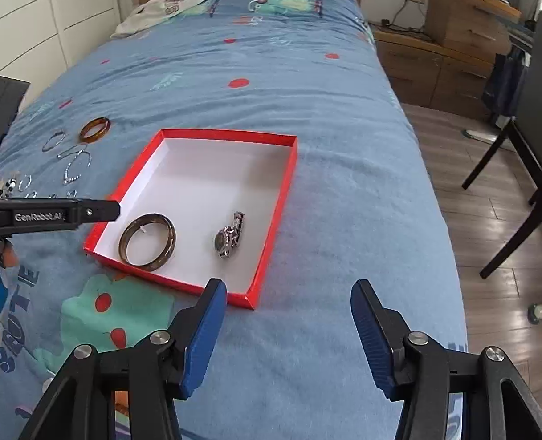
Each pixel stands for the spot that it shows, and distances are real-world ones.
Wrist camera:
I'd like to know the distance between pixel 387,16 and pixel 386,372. ~1.991 meters
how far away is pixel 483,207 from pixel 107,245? ~1.257 meters
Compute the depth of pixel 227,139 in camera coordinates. ~0.351 meters
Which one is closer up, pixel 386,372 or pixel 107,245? pixel 386,372
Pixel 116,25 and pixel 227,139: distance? ~2.231 meters
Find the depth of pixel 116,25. ~1.532 meters
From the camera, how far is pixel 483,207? ~0.906 meters
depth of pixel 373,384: ~0.185 meters
